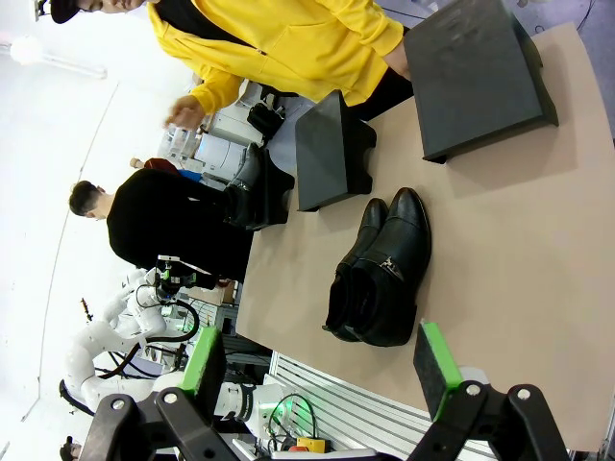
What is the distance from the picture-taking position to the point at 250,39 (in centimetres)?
74.3

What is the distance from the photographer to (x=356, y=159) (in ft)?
2.373

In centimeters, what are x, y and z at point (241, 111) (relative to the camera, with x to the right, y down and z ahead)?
(-91.1, -171.1, 449.8)

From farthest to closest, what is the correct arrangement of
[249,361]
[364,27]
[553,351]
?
[249,361] → [364,27] → [553,351]

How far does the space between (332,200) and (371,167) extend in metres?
0.115

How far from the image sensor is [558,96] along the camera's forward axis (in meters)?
0.370

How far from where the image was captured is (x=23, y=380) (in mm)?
3921

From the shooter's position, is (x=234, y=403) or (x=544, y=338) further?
(x=234, y=403)

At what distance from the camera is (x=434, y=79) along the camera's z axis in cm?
48.8

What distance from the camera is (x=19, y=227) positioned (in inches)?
162.14

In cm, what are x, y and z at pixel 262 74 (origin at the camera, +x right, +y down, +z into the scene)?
(-12.4, -44.3, 87.3)

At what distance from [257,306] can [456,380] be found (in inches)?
41.55

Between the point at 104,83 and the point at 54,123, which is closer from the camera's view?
the point at 54,123

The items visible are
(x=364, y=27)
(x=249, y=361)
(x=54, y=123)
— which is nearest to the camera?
(x=364, y=27)

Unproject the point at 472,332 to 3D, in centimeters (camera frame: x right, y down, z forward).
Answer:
(22.4, 13.1, 42.7)

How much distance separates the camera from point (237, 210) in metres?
1.073

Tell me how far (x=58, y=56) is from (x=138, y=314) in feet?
17.024

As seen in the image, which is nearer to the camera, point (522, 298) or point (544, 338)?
point (544, 338)

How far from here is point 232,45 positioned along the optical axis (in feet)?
2.587

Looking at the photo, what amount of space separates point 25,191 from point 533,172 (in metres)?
6.119

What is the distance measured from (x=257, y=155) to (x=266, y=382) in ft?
2.650

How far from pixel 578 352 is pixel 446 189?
333mm

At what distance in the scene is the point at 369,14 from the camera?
62.9 centimetres
